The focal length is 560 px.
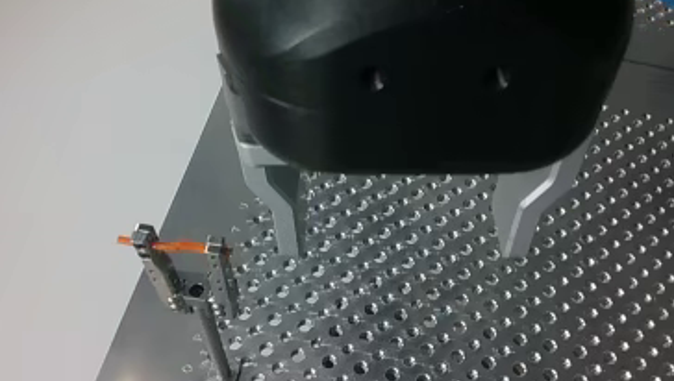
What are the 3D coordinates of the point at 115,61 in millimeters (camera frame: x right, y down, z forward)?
(-190, -111, 502)

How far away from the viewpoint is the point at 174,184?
426 mm

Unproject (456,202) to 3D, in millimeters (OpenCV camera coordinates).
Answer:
(90, 9, 422)

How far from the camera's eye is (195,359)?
34.4 centimetres

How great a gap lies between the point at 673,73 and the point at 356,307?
0.39 metres

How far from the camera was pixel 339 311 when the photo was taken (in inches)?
14.41

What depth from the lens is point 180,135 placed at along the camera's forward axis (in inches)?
17.92

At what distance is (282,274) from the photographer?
37.9 centimetres

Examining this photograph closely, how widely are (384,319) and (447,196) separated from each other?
0.370 ft

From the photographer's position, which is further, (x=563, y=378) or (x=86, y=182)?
(x=86, y=182)

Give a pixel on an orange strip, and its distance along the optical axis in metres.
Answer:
(182, 246), 0.206 metres

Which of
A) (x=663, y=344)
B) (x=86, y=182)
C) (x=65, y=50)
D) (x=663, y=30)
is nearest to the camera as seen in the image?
(x=663, y=344)

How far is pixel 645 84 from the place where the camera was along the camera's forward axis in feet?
1.67

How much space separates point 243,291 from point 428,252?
0.13 meters

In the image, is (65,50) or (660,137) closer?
(660,137)

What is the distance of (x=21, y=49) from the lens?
19.87 inches

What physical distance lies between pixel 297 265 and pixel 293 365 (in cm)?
6.9

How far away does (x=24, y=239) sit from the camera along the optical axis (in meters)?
0.39
